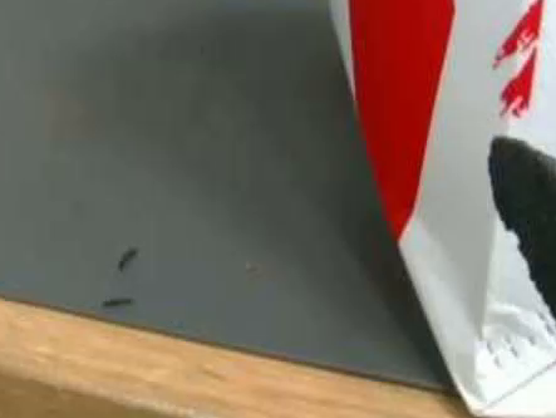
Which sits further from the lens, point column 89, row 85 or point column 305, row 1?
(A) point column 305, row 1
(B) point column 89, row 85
A

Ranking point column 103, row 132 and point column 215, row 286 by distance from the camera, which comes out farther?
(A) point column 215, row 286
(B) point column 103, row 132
B

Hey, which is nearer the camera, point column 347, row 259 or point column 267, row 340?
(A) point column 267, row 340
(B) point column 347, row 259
A

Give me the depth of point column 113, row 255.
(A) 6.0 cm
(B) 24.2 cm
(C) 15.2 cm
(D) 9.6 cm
B

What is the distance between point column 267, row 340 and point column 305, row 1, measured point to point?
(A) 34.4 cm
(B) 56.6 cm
A

